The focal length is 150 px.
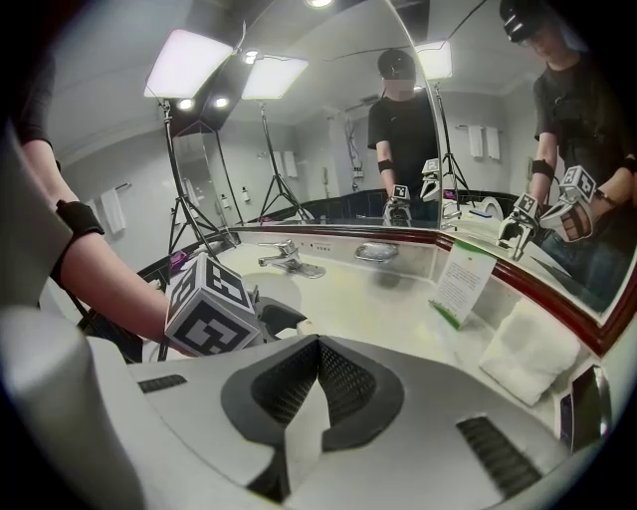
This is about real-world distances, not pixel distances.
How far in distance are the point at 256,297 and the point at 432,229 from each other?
1.253ft

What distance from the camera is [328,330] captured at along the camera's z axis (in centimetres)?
29.2

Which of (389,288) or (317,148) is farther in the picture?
(317,148)

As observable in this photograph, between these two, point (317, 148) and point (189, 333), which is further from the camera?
point (317, 148)

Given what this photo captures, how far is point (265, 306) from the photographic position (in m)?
0.22

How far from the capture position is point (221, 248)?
43.65 inches

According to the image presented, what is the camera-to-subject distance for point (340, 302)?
0.36m

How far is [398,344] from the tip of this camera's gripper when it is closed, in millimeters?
213

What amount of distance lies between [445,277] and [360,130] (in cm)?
261.7

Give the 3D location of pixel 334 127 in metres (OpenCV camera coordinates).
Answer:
(0.177, -1.806, 1.662)

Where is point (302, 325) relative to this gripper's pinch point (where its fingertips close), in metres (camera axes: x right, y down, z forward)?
(-0.027, 0.061, 0.137)

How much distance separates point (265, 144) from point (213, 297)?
212.4 cm

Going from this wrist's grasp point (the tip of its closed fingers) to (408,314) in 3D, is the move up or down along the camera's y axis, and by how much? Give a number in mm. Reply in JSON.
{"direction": "down", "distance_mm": 65}

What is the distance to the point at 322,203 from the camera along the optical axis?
2.19 m

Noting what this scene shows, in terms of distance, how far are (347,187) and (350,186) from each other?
90mm

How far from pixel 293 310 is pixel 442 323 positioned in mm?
292

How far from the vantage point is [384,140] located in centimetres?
71.0

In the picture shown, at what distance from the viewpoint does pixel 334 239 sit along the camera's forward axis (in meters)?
0.50

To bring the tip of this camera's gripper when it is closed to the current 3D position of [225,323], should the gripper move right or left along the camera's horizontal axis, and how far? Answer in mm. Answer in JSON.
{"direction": "left", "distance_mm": 76}

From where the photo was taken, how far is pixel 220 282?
0.13 meters

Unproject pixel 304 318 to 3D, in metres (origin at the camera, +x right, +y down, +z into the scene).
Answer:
(-0.032, 0.108, 0.259)

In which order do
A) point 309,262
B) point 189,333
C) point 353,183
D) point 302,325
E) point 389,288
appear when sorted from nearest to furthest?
1. point 189,333
2. point 302,325
3. point 389,288
4. point 309,262
5. point 353,183

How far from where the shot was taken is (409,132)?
619 millimetres

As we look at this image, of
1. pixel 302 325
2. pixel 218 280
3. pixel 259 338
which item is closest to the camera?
pixel 218 280

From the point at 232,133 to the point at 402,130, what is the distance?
1707mm

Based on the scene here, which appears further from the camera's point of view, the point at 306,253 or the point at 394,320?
the point at 306,253

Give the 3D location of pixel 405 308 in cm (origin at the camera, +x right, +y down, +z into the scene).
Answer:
(18.4, 11.0, 29.6)
